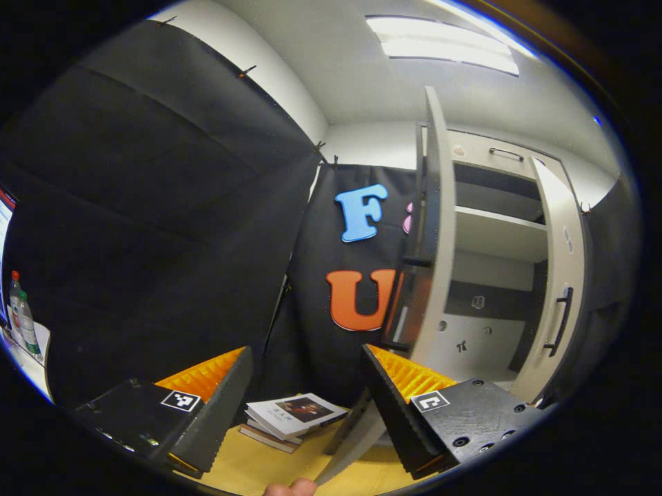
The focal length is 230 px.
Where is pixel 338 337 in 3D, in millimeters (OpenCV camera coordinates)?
(41, 430, 868)

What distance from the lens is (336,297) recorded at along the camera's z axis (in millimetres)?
936

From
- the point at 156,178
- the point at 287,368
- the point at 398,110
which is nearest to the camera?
the point at 156,178

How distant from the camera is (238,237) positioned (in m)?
0.756

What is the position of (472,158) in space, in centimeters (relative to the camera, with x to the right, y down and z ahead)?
(38.7, -27.2, 45.8)

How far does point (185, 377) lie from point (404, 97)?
2.476 m

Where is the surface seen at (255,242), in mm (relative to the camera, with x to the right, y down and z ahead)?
(-296, -27, 831)

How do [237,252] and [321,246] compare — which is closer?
[237,252]

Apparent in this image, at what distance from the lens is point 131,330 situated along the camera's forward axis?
39.3cm

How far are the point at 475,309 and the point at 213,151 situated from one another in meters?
1.013

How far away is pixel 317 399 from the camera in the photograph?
53.0 cm

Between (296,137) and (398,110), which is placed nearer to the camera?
(296,137)

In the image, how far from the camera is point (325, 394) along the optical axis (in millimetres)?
789

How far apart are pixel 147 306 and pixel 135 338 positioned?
5.20 inches

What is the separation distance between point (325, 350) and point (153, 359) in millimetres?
688

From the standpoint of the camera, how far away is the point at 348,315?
2.944 ft

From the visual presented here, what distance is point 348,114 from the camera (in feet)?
6.722

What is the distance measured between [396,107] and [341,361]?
248.3cm

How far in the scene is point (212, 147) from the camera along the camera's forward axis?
1.880 ft

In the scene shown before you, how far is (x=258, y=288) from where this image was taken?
871 millimetres

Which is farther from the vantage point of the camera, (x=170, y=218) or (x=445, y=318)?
(x=445, y=318)

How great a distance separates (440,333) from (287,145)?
1.069 meters

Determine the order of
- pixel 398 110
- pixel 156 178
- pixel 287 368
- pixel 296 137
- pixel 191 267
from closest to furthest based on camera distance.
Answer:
1. pixel 156 178
2. pixel 191 267
3. pixel 287 368
4. pixel 296 137
5. pixel 398 110
